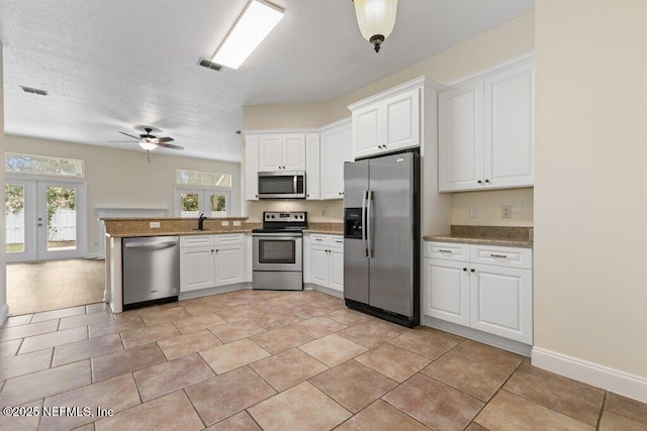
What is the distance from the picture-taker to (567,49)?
6.86 feet

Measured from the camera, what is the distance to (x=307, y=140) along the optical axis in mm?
4695

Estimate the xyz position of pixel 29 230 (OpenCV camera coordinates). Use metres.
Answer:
(-6.85, 0.35, 6.96)

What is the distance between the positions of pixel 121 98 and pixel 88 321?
3.46 meters

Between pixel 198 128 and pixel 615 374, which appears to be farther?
pixel 198 128

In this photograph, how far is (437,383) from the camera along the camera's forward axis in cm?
200

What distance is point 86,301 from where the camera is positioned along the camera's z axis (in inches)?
153

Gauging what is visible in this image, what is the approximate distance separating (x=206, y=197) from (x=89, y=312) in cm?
679

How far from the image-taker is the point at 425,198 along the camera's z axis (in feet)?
9.99

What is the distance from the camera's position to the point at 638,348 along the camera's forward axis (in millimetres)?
1837

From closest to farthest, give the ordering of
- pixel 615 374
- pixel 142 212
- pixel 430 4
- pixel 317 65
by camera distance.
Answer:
pixel 615 374 → pixel 430 4 → pixel 317 65 → pixel 142 212

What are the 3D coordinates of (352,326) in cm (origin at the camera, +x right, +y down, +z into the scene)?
(29, 113, 302)

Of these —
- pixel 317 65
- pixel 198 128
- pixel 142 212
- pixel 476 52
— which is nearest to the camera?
pixel 476 52

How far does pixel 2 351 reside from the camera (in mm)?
2465

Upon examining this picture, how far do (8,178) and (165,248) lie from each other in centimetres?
614

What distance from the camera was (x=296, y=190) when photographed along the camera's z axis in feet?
15.4

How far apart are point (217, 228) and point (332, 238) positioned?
6.10 feet

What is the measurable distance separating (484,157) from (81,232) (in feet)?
29.8

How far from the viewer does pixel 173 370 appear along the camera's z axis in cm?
215

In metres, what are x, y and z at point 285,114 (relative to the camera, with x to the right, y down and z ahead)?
(-0.63, -1.69, 4.99)

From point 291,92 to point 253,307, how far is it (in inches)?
124

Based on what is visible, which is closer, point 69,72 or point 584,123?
point 584,123

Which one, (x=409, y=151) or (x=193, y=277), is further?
(x=193, y=277)
